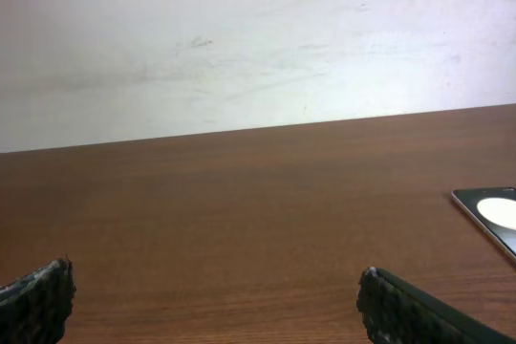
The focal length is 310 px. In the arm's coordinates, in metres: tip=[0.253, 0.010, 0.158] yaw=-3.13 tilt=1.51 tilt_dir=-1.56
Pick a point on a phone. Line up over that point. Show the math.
Phone: at (494, 205)
Where the gripper would land: below the image
Gap right in the image ≈ 0.291 m
Gap up in the image ≈ 0.216 m
Image right, in the arm's axes = (cos(yaw), sin(yaw)) = (cos(-3.13), sin(-3.13)) = (-1.000, -0.012)
Image up, in the arm's axes = (-sin(yaw), cos(yaw)) = (0.012, -1.000)
Move = gap right × image right + gap up × image up = 0.291 × (-1.000, -0.012) + 0.216 × (0.012, -1.000) = (-0.288, -0.219) m
Target = tip + move = (0.253, 0.010) + (-0.288, -0.219) = (-0.035, -0.209) m
Distance to move = √((-0.288)² + (-0.219)²) = 0.362 m
Lined up before moving (within 0.02 m)? 0.362 ≥ 0.02, so no
